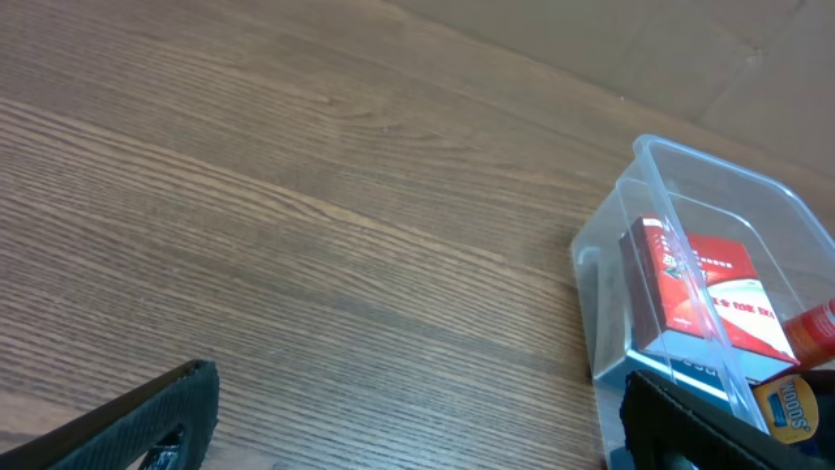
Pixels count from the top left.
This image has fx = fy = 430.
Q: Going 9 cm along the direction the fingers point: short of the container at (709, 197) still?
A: yes
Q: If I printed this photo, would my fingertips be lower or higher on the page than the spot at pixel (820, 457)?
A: higher
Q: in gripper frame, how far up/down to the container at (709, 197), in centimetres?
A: down 3.7 cm
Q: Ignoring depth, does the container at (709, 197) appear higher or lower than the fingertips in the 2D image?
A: higher
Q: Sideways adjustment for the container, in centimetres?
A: right 21.0 cm
